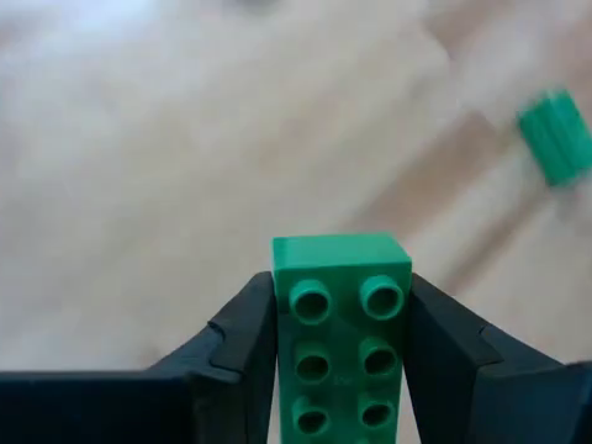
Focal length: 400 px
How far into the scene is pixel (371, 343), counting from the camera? It's 0.092 metres away.
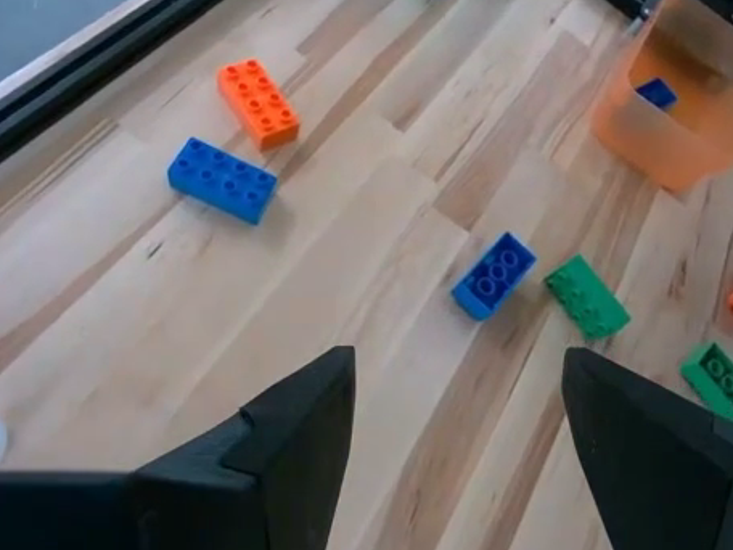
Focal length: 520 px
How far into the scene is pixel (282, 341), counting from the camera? It's 0.345 metres away.
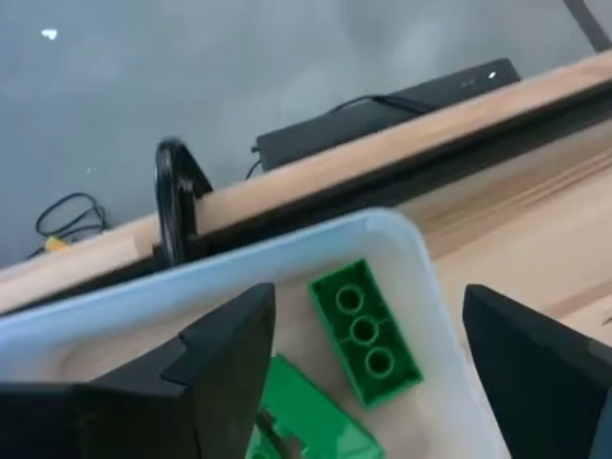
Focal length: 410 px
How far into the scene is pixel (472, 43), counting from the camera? It's 1.252 metres away.
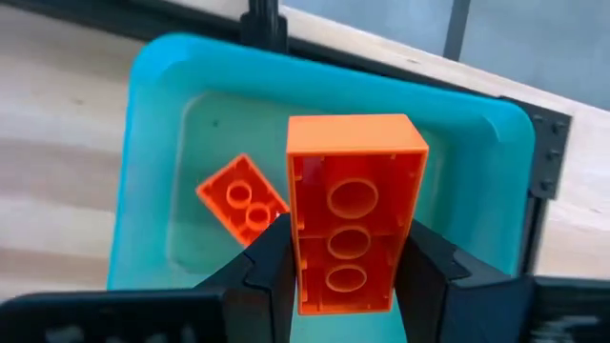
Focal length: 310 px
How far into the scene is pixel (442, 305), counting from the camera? It's 0.062 metres away.
